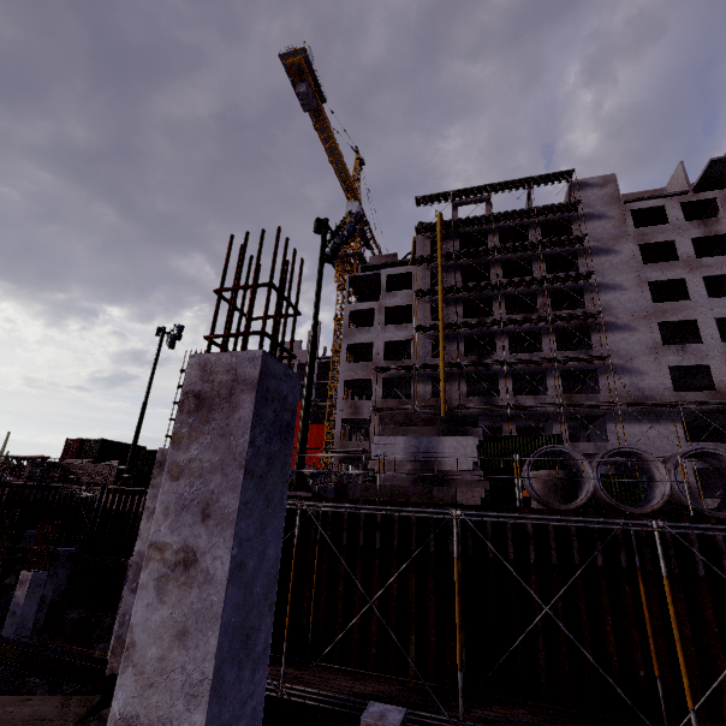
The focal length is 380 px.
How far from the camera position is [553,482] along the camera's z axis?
12.9m

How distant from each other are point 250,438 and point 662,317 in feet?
133

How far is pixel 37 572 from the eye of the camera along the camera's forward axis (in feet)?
48.1

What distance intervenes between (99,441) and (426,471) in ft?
140

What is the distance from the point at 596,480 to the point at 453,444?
4975 mm

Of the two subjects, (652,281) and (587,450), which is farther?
(652,281)

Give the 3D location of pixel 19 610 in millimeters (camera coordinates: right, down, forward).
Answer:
(-12532, 9011, 14082)

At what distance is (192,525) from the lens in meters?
2.34

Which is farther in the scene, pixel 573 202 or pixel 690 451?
pixel 573 202

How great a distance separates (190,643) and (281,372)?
1681 mm

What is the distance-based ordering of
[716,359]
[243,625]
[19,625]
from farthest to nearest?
[716,359] > [19,625] > [243,625]

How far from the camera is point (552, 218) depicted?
128ft

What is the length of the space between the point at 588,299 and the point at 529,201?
13.0 m

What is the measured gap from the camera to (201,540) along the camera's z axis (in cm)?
229

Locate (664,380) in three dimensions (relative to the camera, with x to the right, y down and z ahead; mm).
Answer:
(24386, 1401, 31275)

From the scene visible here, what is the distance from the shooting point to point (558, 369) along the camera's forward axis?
3388 centimetres

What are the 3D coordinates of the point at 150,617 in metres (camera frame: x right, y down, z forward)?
(-1.22, 1.46, 2.21)

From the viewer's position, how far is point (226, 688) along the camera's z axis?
82.9 inches

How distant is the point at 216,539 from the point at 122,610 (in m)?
7.65

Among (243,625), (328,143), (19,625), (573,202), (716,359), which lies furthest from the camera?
(328,143)

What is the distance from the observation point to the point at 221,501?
234 cm

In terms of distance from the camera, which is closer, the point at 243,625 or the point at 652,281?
the point at 243,625

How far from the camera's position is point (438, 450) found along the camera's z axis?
569 inches
